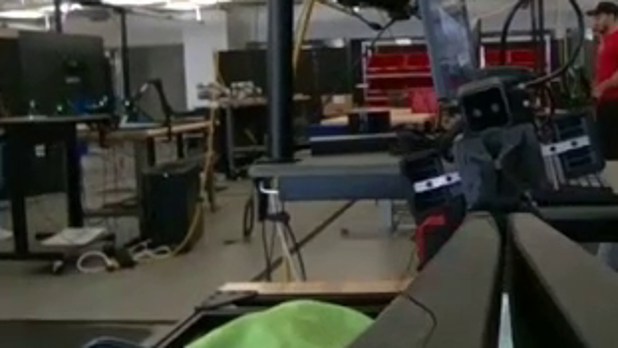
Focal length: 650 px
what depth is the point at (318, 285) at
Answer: Somewhere near 92.4 centimeters.
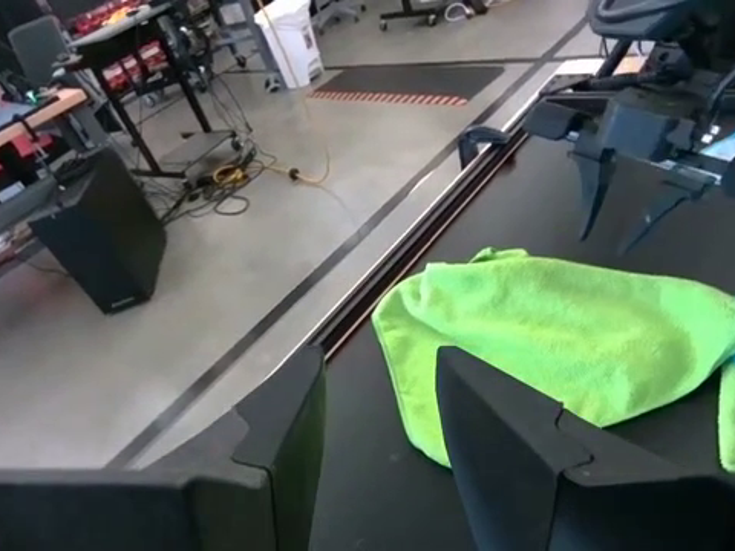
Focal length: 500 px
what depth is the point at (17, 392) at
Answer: Somewhere near 207.6 centimeters.
